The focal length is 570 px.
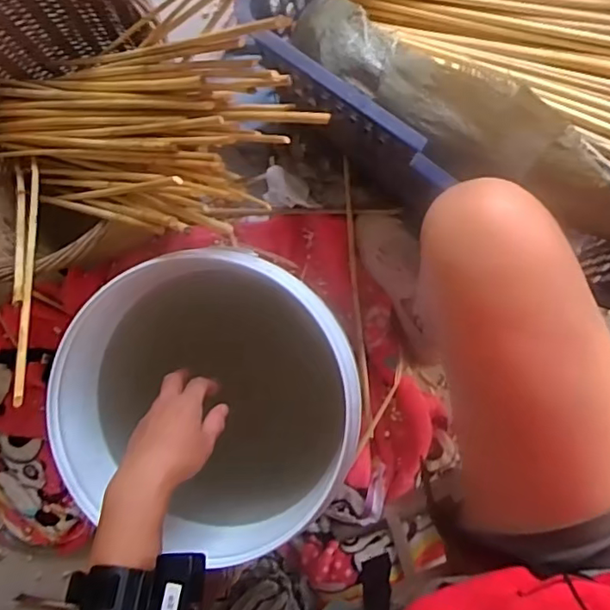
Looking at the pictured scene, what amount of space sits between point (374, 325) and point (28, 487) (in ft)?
1.93

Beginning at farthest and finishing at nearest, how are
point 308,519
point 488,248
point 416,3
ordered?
point 416,3 → point 308,519 → point 488,248

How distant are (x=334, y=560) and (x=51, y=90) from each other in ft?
2.43

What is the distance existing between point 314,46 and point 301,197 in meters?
0.21

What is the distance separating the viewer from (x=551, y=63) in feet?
1.73

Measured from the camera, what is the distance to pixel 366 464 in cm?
79.8

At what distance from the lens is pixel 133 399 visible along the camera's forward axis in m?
0.72

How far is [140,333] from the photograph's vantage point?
685 mm

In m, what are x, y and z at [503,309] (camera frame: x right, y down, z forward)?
(0.131, 0.003, 0.377)

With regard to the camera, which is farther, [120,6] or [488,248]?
[120,6]

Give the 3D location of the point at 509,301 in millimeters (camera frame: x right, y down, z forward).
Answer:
(134, -2, 373)

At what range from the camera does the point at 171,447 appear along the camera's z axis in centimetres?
48.4

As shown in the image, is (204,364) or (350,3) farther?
(204,364)

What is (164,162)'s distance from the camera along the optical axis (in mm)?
550

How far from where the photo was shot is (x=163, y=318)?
2.352 feet

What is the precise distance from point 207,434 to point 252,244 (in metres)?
0.38

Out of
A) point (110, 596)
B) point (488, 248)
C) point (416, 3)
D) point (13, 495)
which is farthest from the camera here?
point (13, 495)

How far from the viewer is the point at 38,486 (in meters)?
0.88

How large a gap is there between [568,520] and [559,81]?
0.37 m

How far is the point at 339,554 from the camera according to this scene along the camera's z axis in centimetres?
80.6

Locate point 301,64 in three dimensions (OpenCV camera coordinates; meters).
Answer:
(-0.004, -0.240, 0.569)

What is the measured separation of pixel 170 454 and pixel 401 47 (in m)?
0.46

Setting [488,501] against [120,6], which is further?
[120,6]
